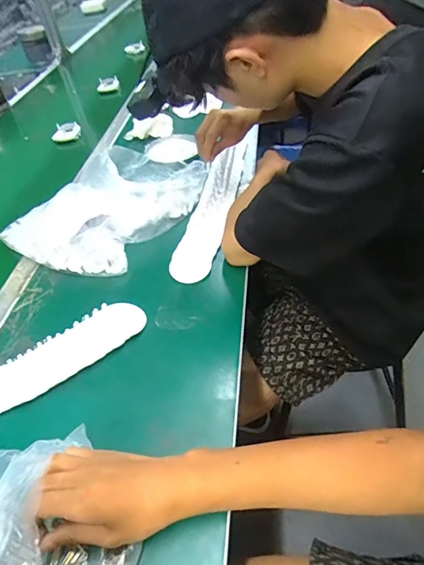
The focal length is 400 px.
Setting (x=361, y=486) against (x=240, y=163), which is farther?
(x=240, y=163)

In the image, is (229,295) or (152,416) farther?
(229,295)

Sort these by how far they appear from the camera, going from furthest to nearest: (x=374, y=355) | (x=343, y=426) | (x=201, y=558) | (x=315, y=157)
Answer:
(x=343, y=426), (x=374, y=355), (x=315, y=157), (x=201, y=558)

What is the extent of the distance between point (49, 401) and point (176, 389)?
0.495 ft

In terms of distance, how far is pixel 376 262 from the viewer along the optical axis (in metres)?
0.606

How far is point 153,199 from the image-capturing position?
2.315ft

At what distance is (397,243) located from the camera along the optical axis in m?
0.577

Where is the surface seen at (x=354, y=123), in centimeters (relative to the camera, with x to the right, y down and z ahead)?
(14.2, -15.8, 39.9)

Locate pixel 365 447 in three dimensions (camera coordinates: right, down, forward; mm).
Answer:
(142, 153, 371)

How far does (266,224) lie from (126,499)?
351mm

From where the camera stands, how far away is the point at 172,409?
0.463 m

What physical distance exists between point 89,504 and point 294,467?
18.2 centimetres

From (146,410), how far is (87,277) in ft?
0.827

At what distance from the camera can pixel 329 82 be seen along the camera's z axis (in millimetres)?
486

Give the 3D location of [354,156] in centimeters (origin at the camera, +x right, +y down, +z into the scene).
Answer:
(14.7, -13.1, 41.3)

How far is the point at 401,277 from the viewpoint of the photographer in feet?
2.112

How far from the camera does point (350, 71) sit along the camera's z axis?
46.0 cm

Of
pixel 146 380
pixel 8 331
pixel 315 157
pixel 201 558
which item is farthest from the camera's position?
pixel 8 331

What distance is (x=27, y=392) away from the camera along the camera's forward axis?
473mm

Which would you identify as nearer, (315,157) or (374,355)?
(315,157)

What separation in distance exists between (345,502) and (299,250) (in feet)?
1.006

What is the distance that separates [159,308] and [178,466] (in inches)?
9.61

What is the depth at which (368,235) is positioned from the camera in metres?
0.554
